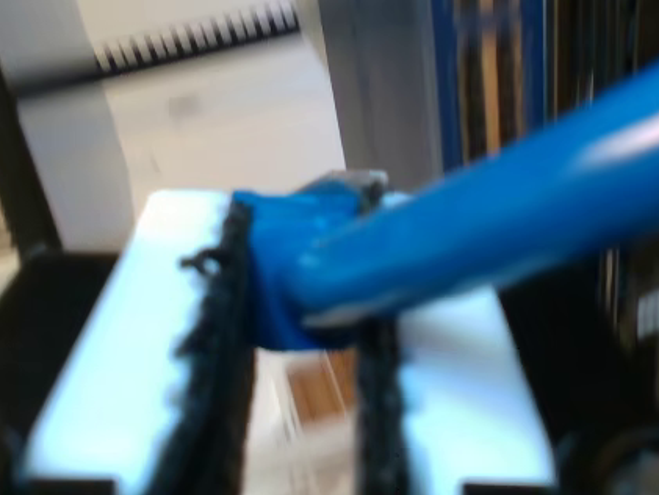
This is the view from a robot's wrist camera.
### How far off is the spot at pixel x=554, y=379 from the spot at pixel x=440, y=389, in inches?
0.4 in

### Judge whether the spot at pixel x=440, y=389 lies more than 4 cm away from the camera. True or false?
true

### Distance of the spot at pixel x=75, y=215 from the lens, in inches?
16.3 in

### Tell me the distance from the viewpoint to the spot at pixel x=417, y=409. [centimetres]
7.4 cm

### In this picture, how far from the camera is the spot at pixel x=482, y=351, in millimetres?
81 mm

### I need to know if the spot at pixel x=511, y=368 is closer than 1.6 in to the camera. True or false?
false

